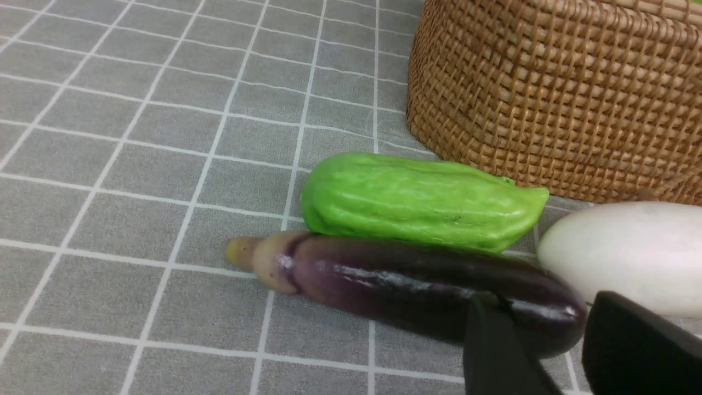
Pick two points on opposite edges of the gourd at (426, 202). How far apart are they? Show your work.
True span ≈ 12.1 cm
Opposite edges: (302, 188), (540, 215)
Span in pixels = √((540 − 302)² + (215 − 188)²) = 240 px
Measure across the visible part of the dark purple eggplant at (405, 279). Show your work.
True span ≈ 3.6 cm
Opposite edges: (398, 327), (412, 244)
Span in pixels = √((412 − 398)² + (327 − 244)²) = 84 px
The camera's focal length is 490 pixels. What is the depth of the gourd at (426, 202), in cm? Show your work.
Depth = focal length × true span ÷ span in pixels = 490 × 12.1 ÷ 240 = 24.7 cm
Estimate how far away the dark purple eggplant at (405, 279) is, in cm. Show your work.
Depth = focal length × true span ÷ span in pixels = 490 × 3.6 ÷ 84 = 21.0 cm
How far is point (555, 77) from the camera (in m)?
0.274
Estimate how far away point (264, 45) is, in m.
0.399
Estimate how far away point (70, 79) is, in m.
0.324
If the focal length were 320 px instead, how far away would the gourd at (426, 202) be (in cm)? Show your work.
Depth = focal length × true span ÷ span in pixels = 320 × 12.1 ÷ 240 = 16.1 cm
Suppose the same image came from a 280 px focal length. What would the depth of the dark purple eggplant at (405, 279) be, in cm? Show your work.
Depth = focal length × true span ÷ span in pixels = 280 × 3.6 ÷ 84 = 12.0 cm
